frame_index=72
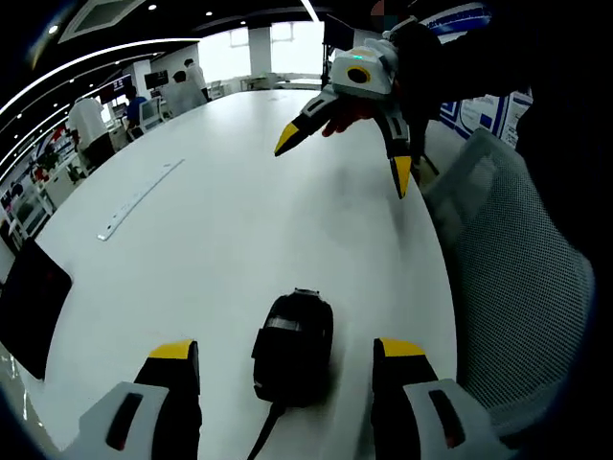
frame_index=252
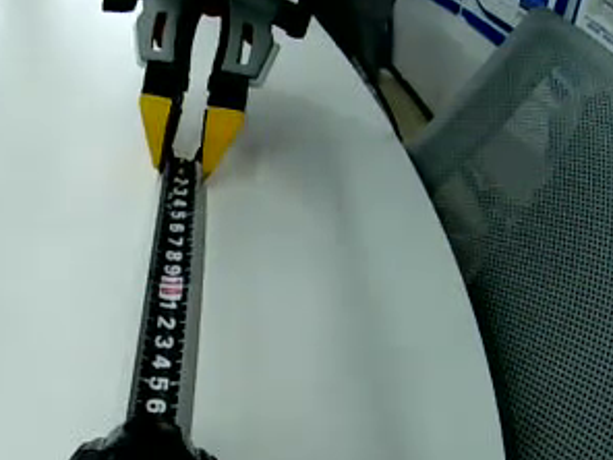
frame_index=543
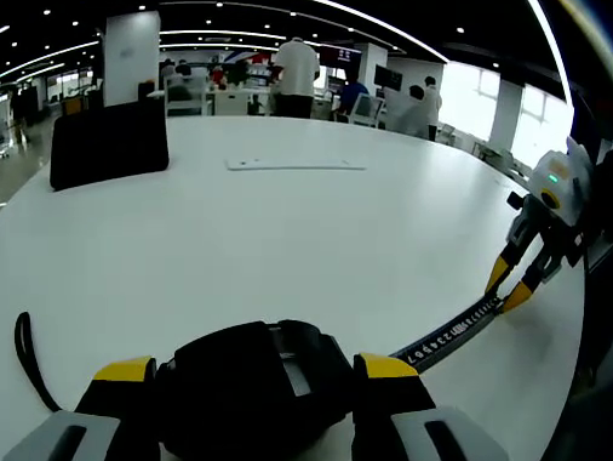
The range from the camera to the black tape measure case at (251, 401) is 6.4 centimetres.
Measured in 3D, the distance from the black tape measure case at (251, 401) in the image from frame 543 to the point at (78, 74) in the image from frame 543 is 643.9 centimetres.
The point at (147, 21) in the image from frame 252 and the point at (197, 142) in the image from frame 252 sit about 9.9 centimetres from each other.
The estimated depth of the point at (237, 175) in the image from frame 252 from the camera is 29.6 centimetres.
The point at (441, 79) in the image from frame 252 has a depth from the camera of 197.7 centimetres.
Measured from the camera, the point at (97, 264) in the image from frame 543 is 18.7 centimetres away.
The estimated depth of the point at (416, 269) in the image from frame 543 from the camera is 27.5 centimetres.
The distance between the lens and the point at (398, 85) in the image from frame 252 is 233.0 centimetres.
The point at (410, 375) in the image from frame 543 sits 8.3 centimetres from the camera.
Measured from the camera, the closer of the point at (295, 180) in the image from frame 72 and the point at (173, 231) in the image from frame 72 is the point at (173, 231) in the image from frame 72.
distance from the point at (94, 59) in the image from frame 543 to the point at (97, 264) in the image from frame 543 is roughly 602.7 centimetres
